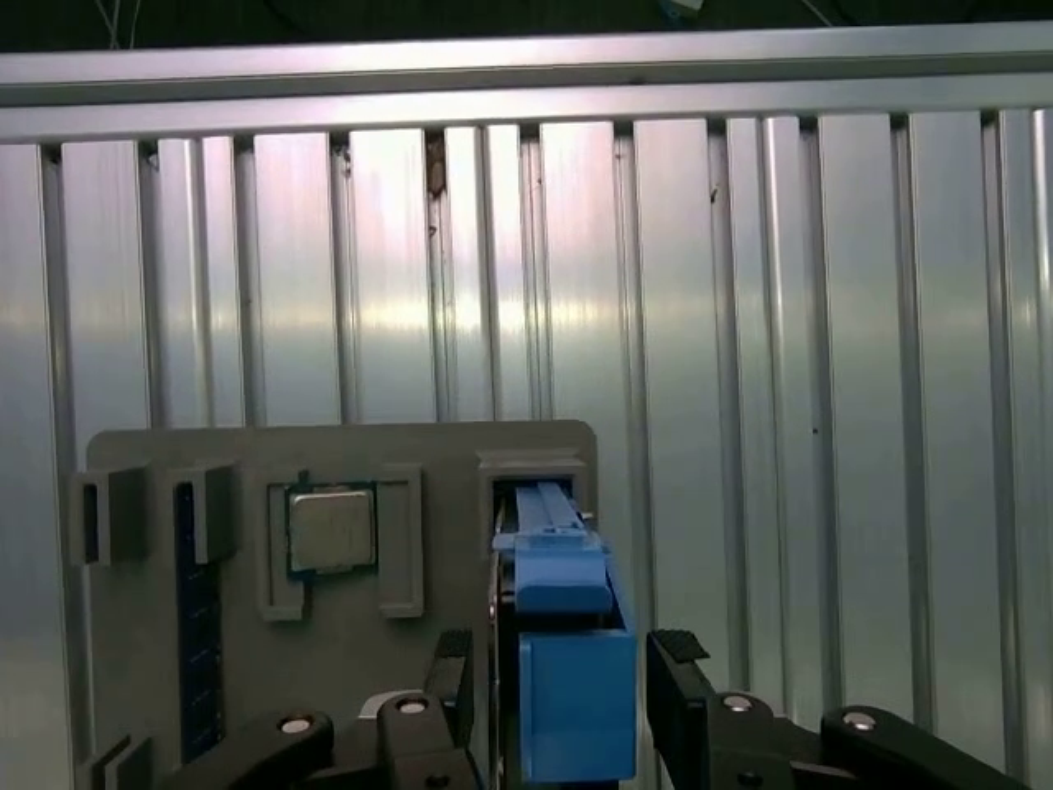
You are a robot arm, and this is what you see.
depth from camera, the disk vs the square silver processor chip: closer
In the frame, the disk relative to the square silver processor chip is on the right.
